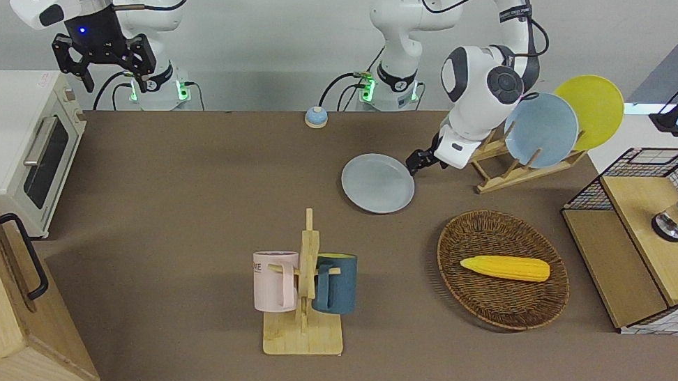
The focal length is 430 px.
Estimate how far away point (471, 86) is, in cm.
79.7
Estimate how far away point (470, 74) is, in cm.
80.4
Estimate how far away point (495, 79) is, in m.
0.754
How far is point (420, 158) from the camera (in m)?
0.964
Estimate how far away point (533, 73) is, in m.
0.826
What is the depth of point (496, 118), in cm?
78.6
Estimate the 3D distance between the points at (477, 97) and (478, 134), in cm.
9.4
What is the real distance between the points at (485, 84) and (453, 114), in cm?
10.9
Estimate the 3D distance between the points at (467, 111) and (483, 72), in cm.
7.4
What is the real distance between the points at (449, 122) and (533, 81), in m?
0.172
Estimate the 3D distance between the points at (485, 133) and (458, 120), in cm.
5.8
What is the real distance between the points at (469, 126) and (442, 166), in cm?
25.7
